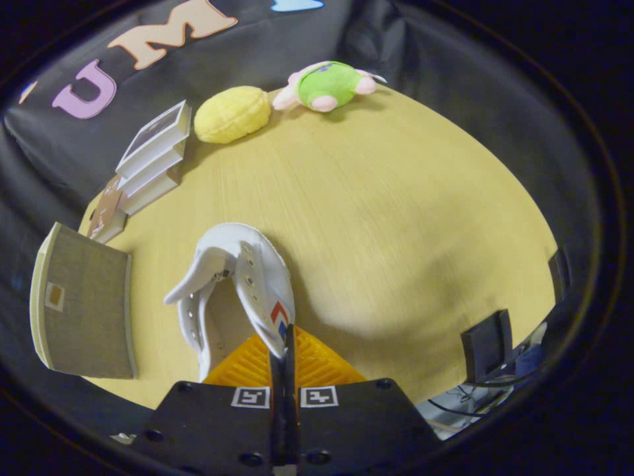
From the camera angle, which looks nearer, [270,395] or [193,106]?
[270,395]

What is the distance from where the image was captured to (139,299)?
25.3 centimetres

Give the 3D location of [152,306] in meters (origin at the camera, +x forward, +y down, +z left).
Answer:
(0.243, 0.119, 0.244)

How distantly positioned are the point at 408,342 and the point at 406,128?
14.05 inches

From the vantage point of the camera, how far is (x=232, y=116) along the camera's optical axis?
316mm

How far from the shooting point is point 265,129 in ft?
1.242

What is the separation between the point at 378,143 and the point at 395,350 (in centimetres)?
31.2

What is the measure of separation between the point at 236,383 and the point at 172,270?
26.3cm

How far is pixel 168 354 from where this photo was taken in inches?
8.08

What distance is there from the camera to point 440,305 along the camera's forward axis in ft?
0.617

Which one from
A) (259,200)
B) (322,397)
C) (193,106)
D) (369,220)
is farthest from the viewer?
(193,106)

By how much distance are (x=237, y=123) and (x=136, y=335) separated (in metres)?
0.467

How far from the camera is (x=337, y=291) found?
21.5 centimetres

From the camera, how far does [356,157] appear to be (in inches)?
11.34

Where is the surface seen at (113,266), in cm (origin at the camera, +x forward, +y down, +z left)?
(24.6, 5.2, 34.6)

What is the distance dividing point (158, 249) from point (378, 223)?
0.337 metres

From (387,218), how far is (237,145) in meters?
0.325

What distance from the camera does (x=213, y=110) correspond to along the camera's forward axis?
1.005 feet

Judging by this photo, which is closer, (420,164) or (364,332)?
(364,332)

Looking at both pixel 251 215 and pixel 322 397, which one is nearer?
pixel 322 397

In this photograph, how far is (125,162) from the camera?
27.1 centimetres

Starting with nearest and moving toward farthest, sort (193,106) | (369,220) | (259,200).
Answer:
(369,220)
(259,200)
(193,106)

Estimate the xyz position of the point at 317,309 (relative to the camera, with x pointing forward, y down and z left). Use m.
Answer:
(0.209, 0.083, -0.002)
